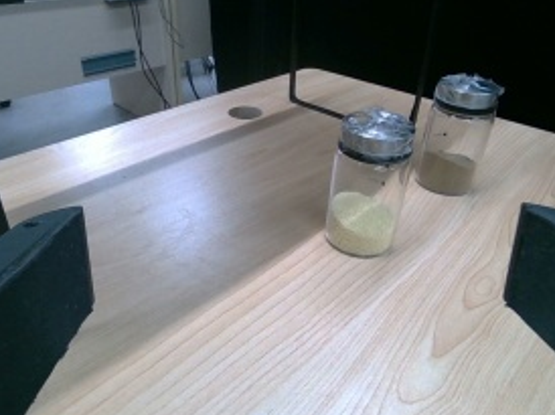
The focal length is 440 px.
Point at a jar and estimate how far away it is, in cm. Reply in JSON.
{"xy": [377, 132], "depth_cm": 34.8}
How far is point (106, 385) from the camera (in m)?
0.286
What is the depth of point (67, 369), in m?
0.295
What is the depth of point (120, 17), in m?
1.674
